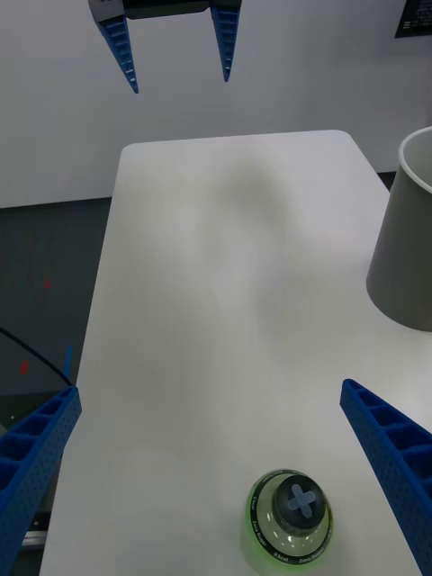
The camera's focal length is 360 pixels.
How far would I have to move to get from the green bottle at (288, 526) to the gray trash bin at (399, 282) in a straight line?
0.384 meters
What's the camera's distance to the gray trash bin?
0.489 meters
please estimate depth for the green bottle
0.208 meters
